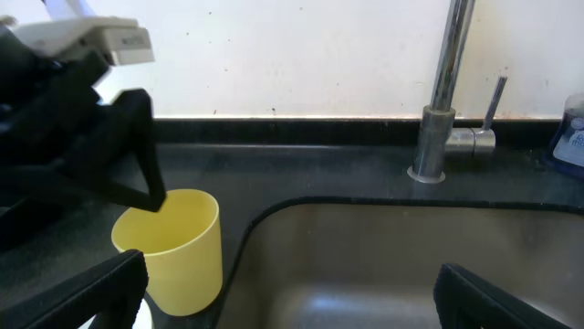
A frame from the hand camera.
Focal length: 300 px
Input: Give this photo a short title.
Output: Robot gripper by a sink
Input: Say the depth of the faucet at pixel (442, 91). A rough figure will do. Answer in a sentence.
Output: The faucet at pixel (442, 91) sits 0.35 metres from the camera.
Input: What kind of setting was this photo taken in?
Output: It was taken at a dark countertop with a built-in sink.
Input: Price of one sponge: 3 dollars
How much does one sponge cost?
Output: 3 dollars
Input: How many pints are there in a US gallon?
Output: There are 8 pints in a US gallon.
Input: Length of the straight line joining the faucet at pixel (442, 91) and the point at (479, 314)? A rough figure will do. Answer in a sentence.
Output: The actual distance between the faucet at pixel (442, 91) and the point at (479, 314) is close to 0.33 metres.
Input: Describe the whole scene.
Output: A yellow, cup-like container stands on a dark counter to the left of a sink. A metal faucet rises behind the basin in front of a pale wall. Black gripper parts show at the left and along the bottom edge.
